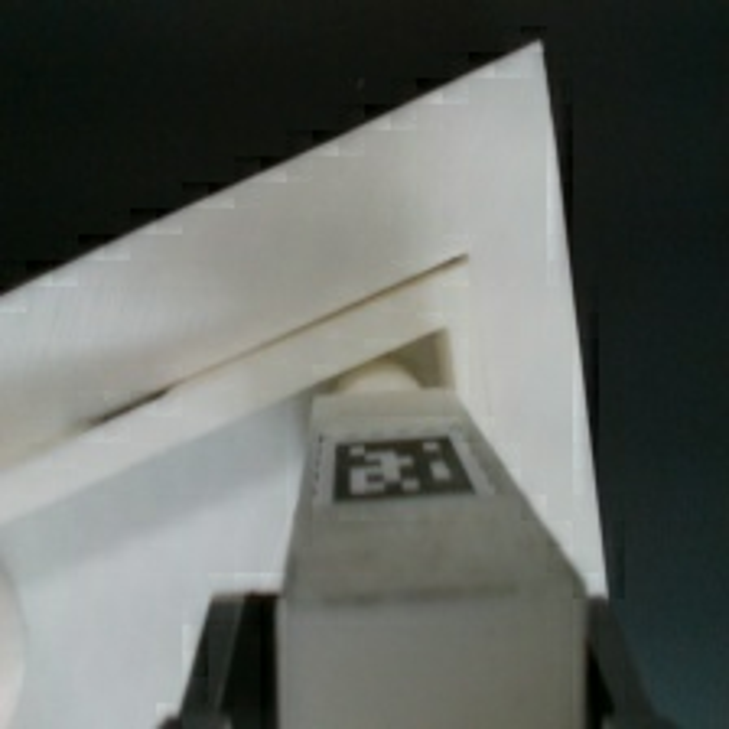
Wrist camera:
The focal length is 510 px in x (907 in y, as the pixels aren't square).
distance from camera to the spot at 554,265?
It's about 10.9 cm away.
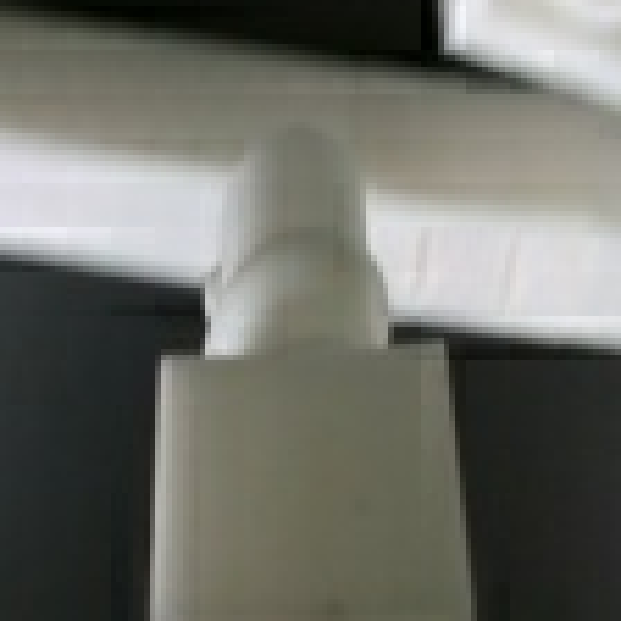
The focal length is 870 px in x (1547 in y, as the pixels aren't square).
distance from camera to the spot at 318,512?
It's about 8.3 cm away.
